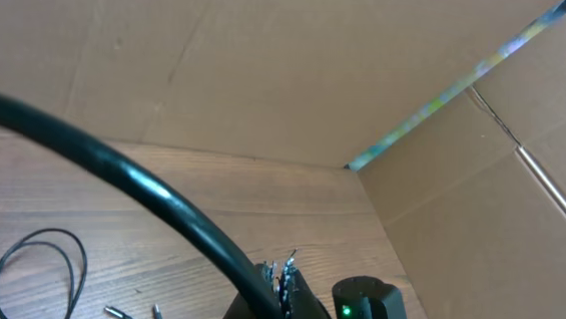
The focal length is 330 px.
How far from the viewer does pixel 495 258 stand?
813 mm

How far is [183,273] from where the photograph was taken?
1.919ft

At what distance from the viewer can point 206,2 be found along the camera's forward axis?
1.627 feet

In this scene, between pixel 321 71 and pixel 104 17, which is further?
pixel 321 71

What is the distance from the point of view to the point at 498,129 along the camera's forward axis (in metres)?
0.84

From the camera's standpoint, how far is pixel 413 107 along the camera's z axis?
0.94 meters

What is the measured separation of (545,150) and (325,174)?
56.3 centimetres

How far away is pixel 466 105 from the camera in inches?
35.67

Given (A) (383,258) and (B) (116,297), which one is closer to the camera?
(B) (116,297)

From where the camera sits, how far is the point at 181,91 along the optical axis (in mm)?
620

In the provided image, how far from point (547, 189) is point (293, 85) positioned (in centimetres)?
63.6

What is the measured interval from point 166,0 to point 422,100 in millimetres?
722

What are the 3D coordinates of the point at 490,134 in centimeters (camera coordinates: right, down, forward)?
(54.4, -6.4, 85.3)

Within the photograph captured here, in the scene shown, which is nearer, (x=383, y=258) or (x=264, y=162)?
(x=264, y=162)

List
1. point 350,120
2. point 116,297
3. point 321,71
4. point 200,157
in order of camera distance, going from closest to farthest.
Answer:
point 116,297 < point 321,71 < point 200,157 < point 350,120

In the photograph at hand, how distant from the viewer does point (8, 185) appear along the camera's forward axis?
0.50m

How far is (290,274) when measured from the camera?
0.272 ft

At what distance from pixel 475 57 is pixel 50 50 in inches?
35.92

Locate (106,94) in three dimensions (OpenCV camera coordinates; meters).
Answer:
(-0.312, -0.114, 0.571)

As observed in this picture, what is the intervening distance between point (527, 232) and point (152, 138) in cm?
89.4

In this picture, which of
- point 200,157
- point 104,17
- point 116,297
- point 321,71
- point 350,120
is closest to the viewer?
point 104,17

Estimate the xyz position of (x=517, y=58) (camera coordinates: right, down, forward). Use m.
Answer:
(0.592, -0.254, 0.825)

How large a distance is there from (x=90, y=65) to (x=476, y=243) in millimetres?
956
